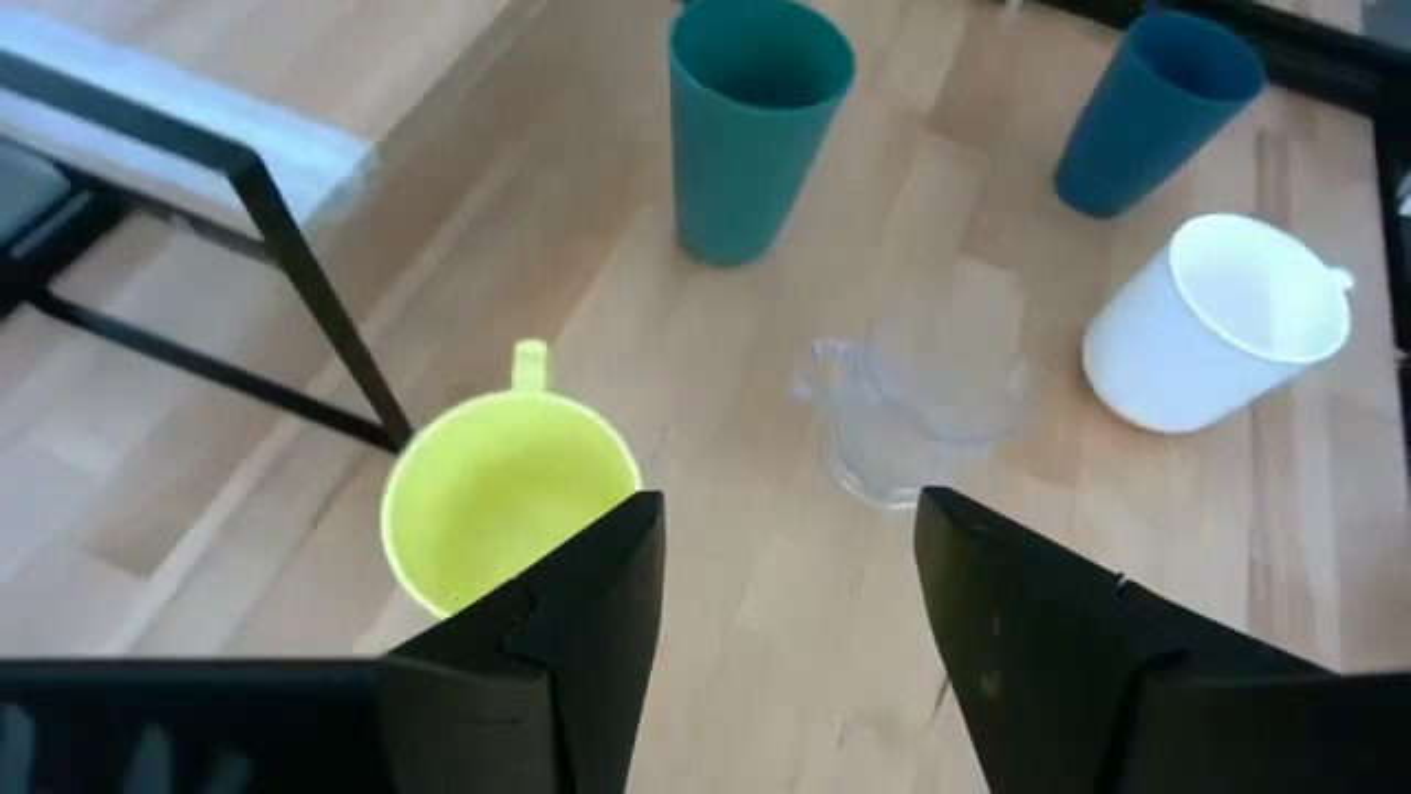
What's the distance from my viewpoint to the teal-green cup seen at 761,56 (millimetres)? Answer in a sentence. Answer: The distance between the lens and the teal-green cup seen at 761,56 is 360 mm.
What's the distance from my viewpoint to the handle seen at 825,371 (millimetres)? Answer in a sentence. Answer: The distance between the lens and the handle seen at 825,371 is 387 mm.
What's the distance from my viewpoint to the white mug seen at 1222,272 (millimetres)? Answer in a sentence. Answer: The distance between the lens and the white mug seen at 1222,272 is 370 mm.
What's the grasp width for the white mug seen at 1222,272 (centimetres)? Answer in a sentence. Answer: The physical width of the white mug seen at 1222,272 comes out to 7.9 cm.
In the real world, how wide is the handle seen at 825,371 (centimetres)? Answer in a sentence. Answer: The handle seen at 825,371 measures 3.4 cm across.
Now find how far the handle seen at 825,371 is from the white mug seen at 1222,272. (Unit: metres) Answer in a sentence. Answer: The white mug seen at 1222,272 and the handle seen at 825,371 are 0.213 m apart.
